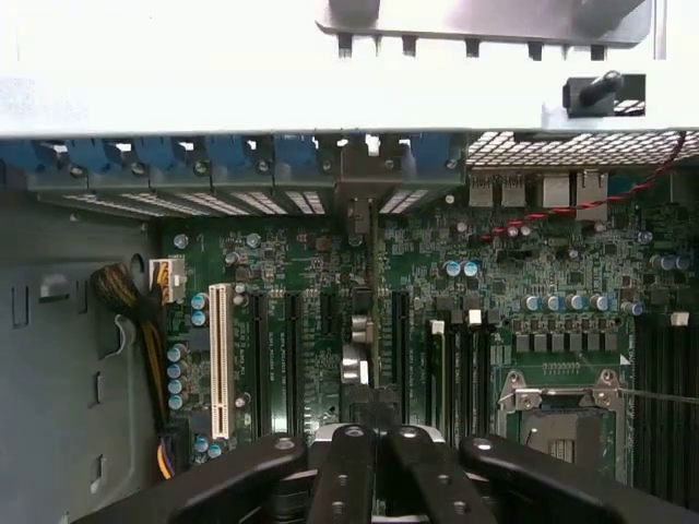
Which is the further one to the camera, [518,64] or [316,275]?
[316,275]

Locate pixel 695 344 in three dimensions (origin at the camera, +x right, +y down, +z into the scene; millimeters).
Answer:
(206, 46, 252)

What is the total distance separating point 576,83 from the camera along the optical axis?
0.099 m

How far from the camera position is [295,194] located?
0.161 metres

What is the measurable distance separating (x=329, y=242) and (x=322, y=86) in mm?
153

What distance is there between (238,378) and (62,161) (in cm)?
15.2

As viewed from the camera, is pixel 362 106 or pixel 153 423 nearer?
pixel 362 106

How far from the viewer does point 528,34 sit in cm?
26.3

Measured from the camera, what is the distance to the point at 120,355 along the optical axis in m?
0.212

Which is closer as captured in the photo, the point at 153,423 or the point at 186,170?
the point at 186,170

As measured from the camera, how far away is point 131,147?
0.138 meters

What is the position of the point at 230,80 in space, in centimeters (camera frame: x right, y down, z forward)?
(-2.7, -4.3, 9.7)

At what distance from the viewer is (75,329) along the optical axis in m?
0.178

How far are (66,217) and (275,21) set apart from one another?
17.4 cm

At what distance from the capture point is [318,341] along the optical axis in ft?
0.819

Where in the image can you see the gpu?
(374, 329)

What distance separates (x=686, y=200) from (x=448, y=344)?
0.485 ft

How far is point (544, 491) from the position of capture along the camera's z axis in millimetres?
87
